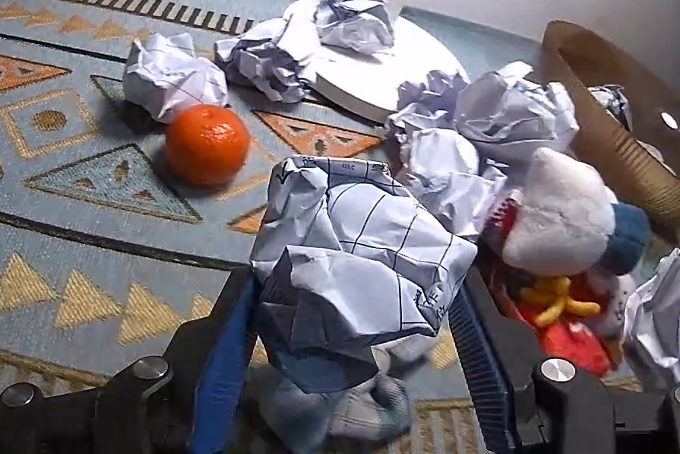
### Scanning upward from the bottom edge of the image, which of the crumpled paper ball or the checked cloth bow do you hit last?
(1) the checked cloth bow
(2) the crumpled paper ball
(2)

### Suppose the camera were aimed squarely at the crumpled paper ball. Which way, right or left, should it pan to center the orange located at (x=207, y=144)?
(1) left
(2) right
(1)

### If this picture were rotated 180 degrees, would the checked cloth bow end up to the right or left of the orange located at (x=207, y=144)?
(1) left
(2) right
(1)

